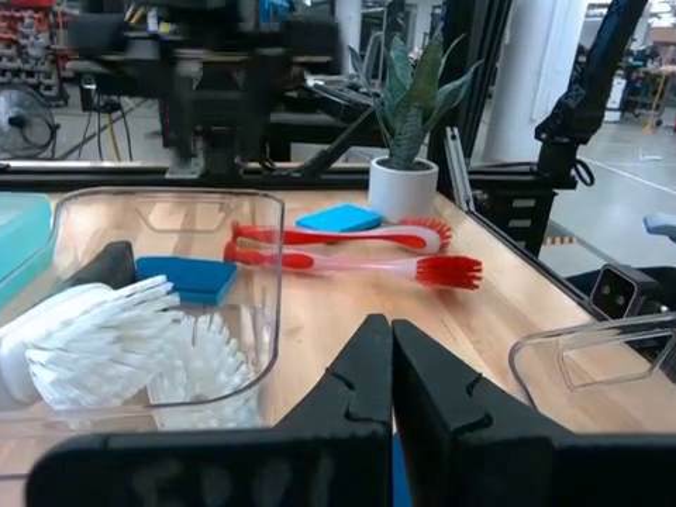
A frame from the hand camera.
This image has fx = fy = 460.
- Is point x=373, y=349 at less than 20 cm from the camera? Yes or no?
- yes
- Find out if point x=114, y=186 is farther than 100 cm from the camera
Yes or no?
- no
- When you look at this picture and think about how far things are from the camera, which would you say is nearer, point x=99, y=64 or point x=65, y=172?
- point x=99, y=64
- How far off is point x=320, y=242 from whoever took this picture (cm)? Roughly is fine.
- 58 cm
